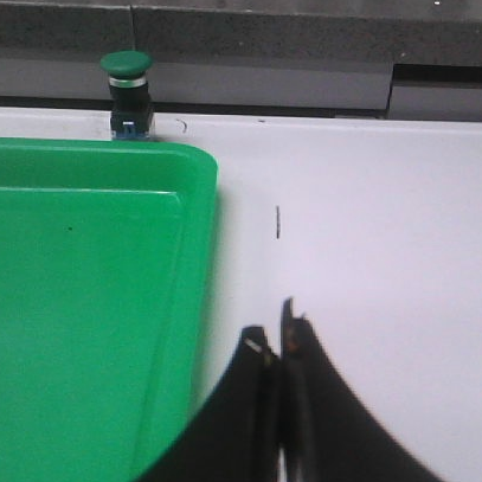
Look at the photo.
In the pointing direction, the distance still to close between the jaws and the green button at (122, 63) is 343 mm.
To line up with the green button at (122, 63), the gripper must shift left.
